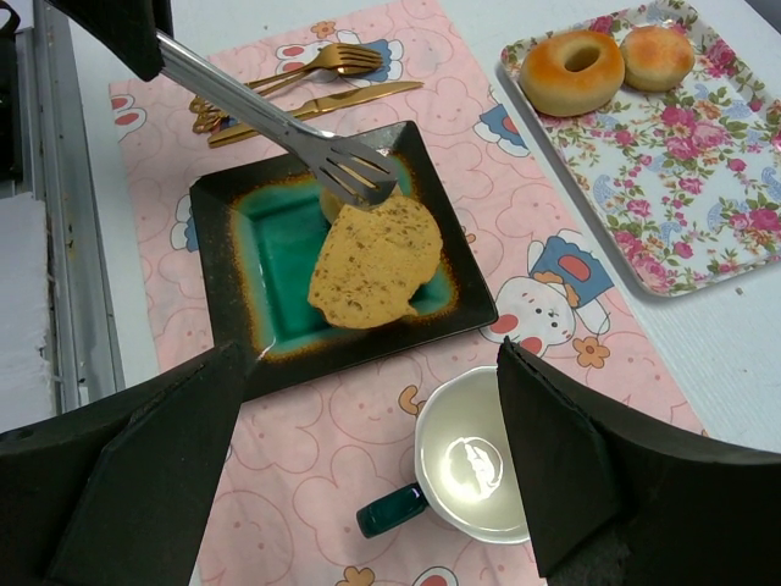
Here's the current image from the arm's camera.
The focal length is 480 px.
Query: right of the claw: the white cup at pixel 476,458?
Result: Yes.
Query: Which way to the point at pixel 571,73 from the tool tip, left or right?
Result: right
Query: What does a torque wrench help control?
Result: How tightly a bolt is fastened
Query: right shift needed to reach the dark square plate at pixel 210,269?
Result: No.
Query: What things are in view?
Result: A dark square plate with a bread slice, tongs, gold cutlery, a white cup, and a floral tray with a ring-shaped bread and a bun.
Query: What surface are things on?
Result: A white table with a pink cartoon-print cloth
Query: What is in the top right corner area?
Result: A flowered tray holding bread
